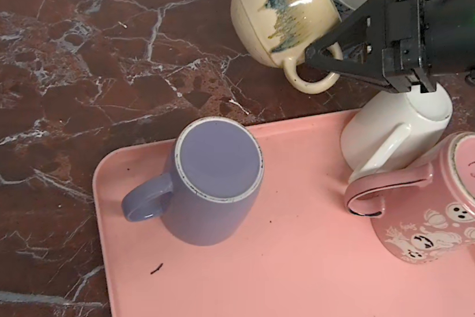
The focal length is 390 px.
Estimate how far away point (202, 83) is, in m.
0.457
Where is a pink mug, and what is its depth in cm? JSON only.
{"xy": [442, 203], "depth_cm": 32.9}
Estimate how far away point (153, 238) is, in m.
0.357
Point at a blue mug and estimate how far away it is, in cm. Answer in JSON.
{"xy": [204, 191], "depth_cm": 29.7}
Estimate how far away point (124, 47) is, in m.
0.454
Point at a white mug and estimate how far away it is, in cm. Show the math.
Position in the image: (392, 131)
Edges: (341, 144), (450, 114)
Size in the image = √((450 - 341)² + (144 - 114)²) = 113 px
Real size ≈ 11.2 cm
Distance from the camera = focal length · real size / size in the image = 390 · 11.2 / 113 = 38.7 cm
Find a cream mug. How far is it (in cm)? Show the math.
Position in the image: (281, 8)
Edges: (244, 46), (332, 3)
Size in the image = √((332 - 244)² + (46 - 3)²) = 98 px
Real size ≈ 8.6 cm
Distance from the camera = focal length · real size / size in the image = 390 · 8.6 / 98 = 34.2 cm
